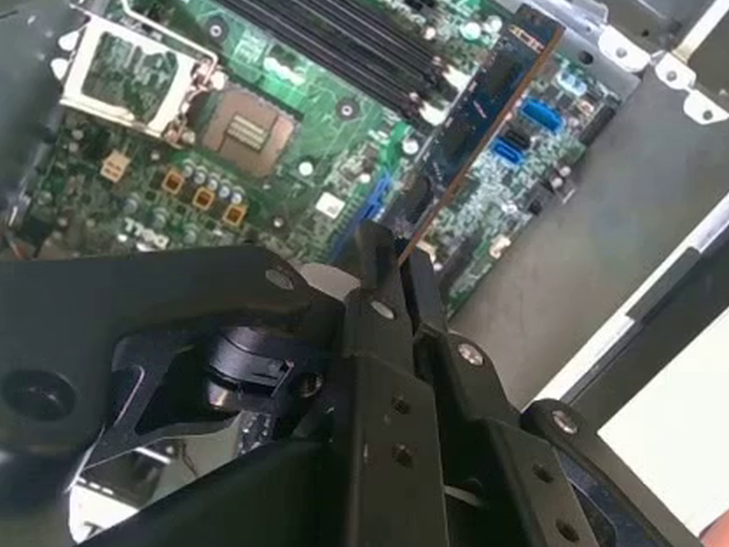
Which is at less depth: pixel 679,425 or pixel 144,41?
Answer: Pixel 144,41.
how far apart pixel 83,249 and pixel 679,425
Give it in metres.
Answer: 0.417 m.
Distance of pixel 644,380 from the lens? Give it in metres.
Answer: 0.249 m.
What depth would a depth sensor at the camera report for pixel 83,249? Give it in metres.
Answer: 0.398 m.
